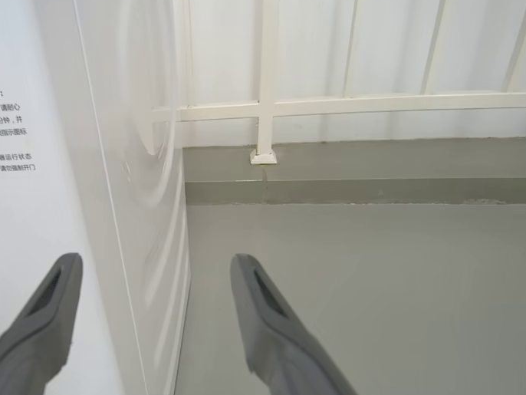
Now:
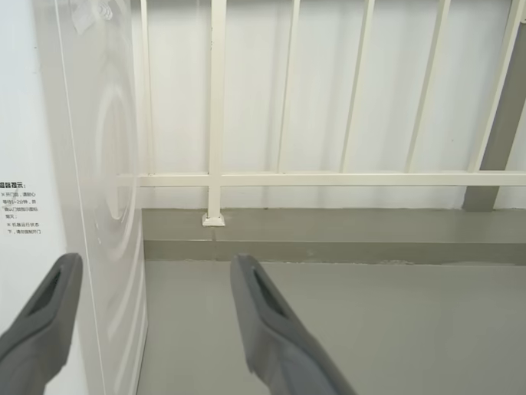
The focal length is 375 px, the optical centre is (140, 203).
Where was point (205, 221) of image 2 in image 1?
[253, 158]
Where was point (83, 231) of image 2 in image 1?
[104, 167]
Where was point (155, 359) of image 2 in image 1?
[201, 314]
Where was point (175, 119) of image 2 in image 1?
[217, 38]
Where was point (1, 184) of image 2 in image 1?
out of view
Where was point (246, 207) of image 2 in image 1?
[301, 141]
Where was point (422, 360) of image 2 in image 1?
[525, 318]
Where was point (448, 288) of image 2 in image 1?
out of view
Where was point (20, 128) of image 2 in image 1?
out of view
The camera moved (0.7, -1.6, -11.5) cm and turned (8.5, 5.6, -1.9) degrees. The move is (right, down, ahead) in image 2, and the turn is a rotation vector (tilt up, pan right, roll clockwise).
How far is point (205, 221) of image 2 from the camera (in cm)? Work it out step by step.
Match in image 1: (253, 158)
Lens distortion: small
Corrected for the turn = (253, 158) rotated by (-8.5, -5.6, 1.9) degrees = (214, 217)
Shift in x = 214 - 205 = 9 px, too small to triangulate
Estimated depth ~ 115.2 cm
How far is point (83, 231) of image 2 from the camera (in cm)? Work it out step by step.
Match in image 1: (104, 167)
Lens distortion: small
Corrected for the turn = (104, 167) rotated by (-8.5, -5.6, 1.9) degrees = (67, 221)
Shift in x = 67 - 83 = -16 px
Pixels from centre = 67 - 140 = -73 px
Depth = (focal length * move right - pixels from centre * move ahead) / shift = (375 * 0.7 - (-73) * (-11.5)) / (-16) = (262.5 - 839.5) / (-16) = -577 / (-16) = 36.1 cm
